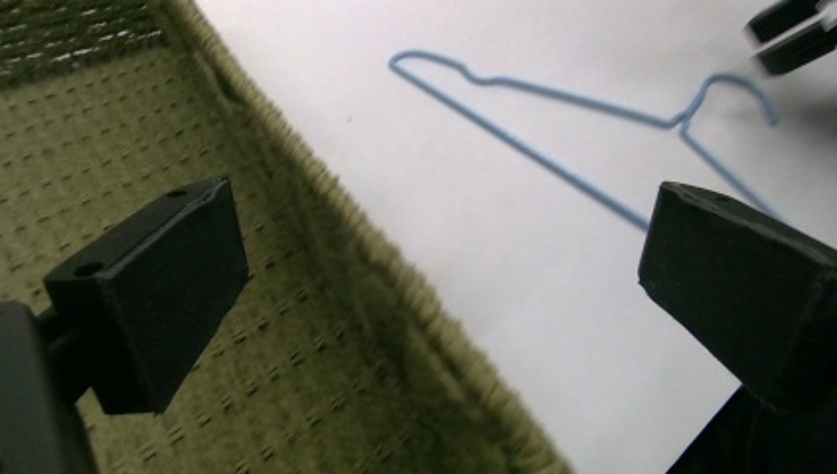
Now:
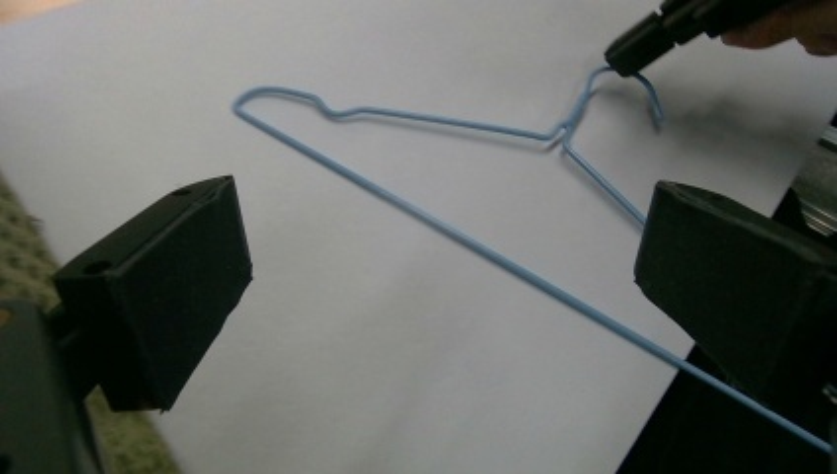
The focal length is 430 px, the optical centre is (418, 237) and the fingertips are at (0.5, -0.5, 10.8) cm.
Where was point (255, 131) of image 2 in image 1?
[409, 83]
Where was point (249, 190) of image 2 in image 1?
[407, 130]
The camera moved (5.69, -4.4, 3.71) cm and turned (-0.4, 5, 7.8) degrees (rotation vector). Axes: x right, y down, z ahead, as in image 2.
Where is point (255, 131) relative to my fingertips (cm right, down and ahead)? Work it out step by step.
In image 1: (409, 83)
Lens distortion: small
Without the rotation = (409, 83) rotated by (0.4, -5, -7.8) degrees = (350, 84)
Disparity in x = 350 - 255 = 95 px
Pixels from centre = 350 - 418 = -68 px
Depth = (focal length · move right - pixels from centre · move ahead) / disparity = (430 · 5.69 - (-68) · 3.71) / 95 = (2446.7 - (-252.28)) / 95 = 2698.98 / 95 = 28.4 cm
Right of the camera = (x - centre x) · depth / focal length = (255 - 418) · 28.4 / 430 = -10.8 cm
Down from the camera = (y - centre y) · depth / focal length = (131 - 237) · 28.4 / 430 = -7.0 cm
From the fingertips = (right, down, depth) - fingertips = (-10.8, -7.0, 28.4) - (0.5, -0.5, 10.8) = (-11.3, -6.5, 17.6) cm
Would closing now pinch that exact spot? no
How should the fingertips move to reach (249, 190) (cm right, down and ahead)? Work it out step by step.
In image 1: (407, 130)
Lens distortion: small
Without the rotation = (407, 130) rotated by (0.4, -5, -7.8) degrees = (355, 131)
Disparity in x = 355 - 249 = 106 px
Pixels from centre = 355 - 418 = -63 px
Depth = (focal length · move right - pixels from centre · move ahead) / disparity = (430 · 5.69 - (-63) · 3.71) / 106 = (2446.7 - (-233.73)) / 106 = 2680.43 / 106 = 25.3 cm
Right of the camera = (x - centre x) · depth / focal length = (249 - 418) · 25.3 / 430 = -9.9 cm
Down from the camera = (y - centre y) · depth / focal length = (190 - 237) · 25.3 / 430 = -2.8 cm
From the fingertips = (right, down, depth) - fingertips = (-9.9, -2.8, 25.3) - (0.5, -0.5, 10.8) = (-10.4, -2.3, 14.5) cm
Would closing now pinch that exact spot? no
